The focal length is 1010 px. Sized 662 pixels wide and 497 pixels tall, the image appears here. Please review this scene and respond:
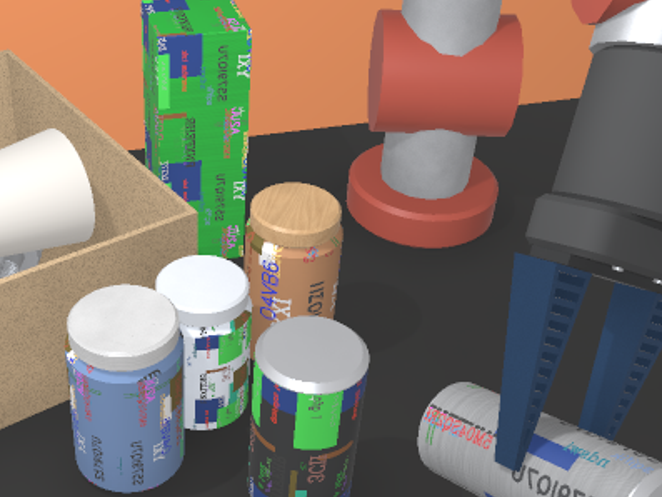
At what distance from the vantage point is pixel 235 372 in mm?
662

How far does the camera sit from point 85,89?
1.171 m

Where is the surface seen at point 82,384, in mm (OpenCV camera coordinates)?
(-146, 80, 582)

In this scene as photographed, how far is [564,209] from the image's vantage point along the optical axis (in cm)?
48.3

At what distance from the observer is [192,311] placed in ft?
2.038

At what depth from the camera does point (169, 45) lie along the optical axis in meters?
0.716

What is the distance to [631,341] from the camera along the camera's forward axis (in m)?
0.525

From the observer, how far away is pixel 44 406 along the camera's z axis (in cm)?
68.5

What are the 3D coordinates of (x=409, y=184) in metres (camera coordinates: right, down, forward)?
(0.066, -0.054, 0.876)

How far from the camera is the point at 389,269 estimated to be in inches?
33.60

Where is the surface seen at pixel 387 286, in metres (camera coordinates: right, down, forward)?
(0.046, 0.031, 0.835)

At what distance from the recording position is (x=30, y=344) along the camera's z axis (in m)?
0.648
